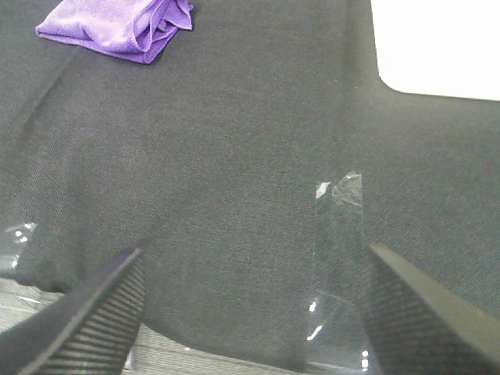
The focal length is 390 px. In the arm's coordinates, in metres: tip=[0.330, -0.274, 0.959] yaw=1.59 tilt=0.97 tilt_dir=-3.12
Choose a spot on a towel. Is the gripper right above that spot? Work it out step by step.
Towel: pixel (123, 29)
Going straight down, the gripper lands: below the picture
Error right in the picture ≈ -0.145 m
Error up in the picture ≈ 0.374 m
Picture right, in the arm's axes = (cos(yaw), sin(yaw)) = (cos(1.59), sin(1.59)) = (-0.019, 1.000)
Picture up, in the arm's axes = (-sin(yaw), cos(yaw)) = (-1.000, -0.019)
Move = error right × picture right + error up × picture up = -0.145 × (-0.019, 1.000) + 0.374 × (-1.000, -0.019) = (-0.371, -0.152) m
New position = tip + move = (0.330, -0.274) + (-0.371, -0.152) = (-0.041, -0.426) m
Length of the move = √((-0.371)² + (-0.152)²) = 0.401 m
Lined up (within 0.02 m)? 0.401 ≥ 0.02, so no
